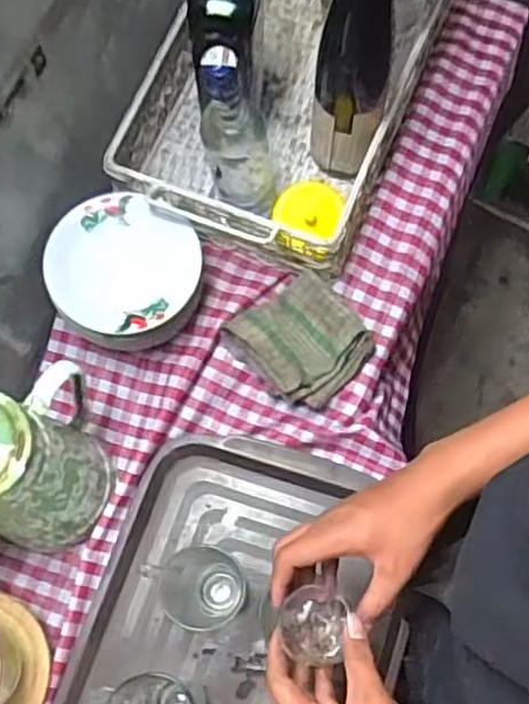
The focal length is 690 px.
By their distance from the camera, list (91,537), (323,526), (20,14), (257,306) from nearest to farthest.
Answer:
(323,526)
(20,14)
(91,537)
(257,306)

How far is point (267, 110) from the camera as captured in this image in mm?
859

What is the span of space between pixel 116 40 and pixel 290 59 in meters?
0.237

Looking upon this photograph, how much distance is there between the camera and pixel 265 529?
703 mm

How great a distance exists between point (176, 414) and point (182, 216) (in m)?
0.199

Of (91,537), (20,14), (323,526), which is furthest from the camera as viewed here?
(91,537)

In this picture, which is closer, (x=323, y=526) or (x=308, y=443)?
(x=323, y=526)

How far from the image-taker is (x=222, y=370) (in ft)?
2.447

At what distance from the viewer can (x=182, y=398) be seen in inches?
29.03

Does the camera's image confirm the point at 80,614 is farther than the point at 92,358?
No

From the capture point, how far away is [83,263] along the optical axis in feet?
2.371

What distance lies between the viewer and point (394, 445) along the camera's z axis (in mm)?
734

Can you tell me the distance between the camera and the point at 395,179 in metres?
0.805

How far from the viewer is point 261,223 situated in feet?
2.338

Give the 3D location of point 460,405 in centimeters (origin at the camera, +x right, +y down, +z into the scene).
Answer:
(43.2, 12.0, 147.7)

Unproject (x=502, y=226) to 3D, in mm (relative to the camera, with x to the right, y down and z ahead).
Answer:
(551, -282, 1595)

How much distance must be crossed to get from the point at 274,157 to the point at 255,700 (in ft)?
1.927

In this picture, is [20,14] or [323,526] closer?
[323,526]

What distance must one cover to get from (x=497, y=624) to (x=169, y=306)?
447 millimetres

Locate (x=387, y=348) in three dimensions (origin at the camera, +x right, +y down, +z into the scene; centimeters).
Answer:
(13.5, -0.2, 74.4)

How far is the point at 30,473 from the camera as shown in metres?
0.568

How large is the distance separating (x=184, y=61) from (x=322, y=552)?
0.602 meters

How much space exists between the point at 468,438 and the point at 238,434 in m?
0.301
